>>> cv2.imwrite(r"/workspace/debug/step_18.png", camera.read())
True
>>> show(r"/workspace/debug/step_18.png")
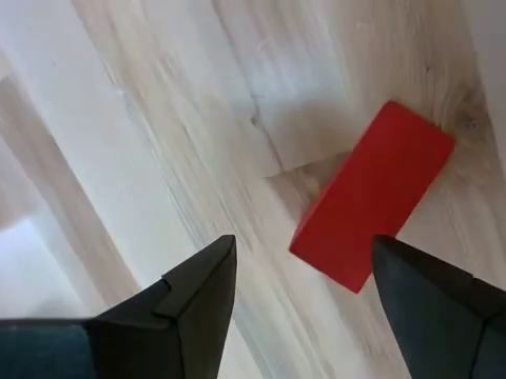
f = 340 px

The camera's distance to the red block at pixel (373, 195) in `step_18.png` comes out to 12 cm.
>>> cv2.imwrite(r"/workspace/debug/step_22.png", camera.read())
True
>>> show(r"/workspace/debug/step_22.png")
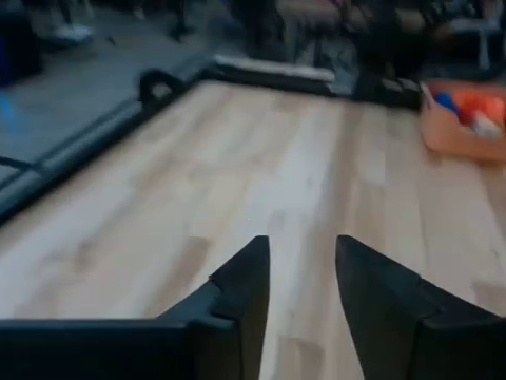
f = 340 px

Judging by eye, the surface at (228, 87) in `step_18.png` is 13 cm from the camera.
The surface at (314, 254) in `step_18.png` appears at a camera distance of 12 cm.
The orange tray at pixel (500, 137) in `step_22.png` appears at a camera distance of 48 cm.
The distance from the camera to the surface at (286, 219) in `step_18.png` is 15 cm.
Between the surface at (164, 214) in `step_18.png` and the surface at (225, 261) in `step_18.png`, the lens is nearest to the surface at (225, 261) in `step_18.png`.
